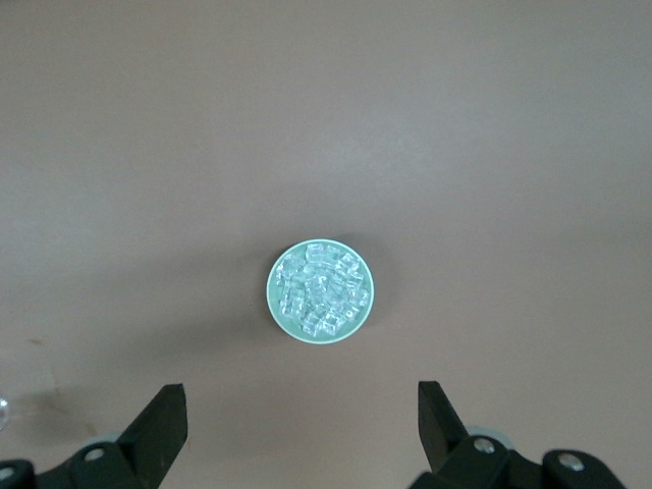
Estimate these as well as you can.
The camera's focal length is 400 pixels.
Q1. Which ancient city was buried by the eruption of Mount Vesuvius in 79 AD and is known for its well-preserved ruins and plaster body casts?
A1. Pompeii

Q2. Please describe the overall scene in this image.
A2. A small, round, pale green bowl filled with clear, cube-like pieces rests on a plain greyish-beige surface. Two black gripper fingers with visible screws extend into view from the bottom corners. A small part of a clear, shiny object is also visible at the left edge.

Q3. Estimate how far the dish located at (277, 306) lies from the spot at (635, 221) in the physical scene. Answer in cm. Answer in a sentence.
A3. Going straight from the spot at (635, 221) to the dish located at (277, 306) covers 50.4 cm.

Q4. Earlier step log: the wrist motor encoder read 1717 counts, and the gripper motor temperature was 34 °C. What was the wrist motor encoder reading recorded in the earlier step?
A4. 1717 counts

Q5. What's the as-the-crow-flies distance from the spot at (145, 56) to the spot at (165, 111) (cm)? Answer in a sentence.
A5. The Euclidean distance from the spot at (145, 56) to the spot at (165, 111) measures 7.3 cm.

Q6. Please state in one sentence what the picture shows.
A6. The picture shows a pale green bowl of transparent, cube-like pieces on a plain surface, with two black gripper fingers in the foreground.

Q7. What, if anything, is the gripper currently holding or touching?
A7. Nothing; the gripper is empty.

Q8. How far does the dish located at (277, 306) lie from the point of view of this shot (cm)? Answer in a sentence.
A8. The distance between the lens and the dish located at (277, 306) is 50.4 cm.

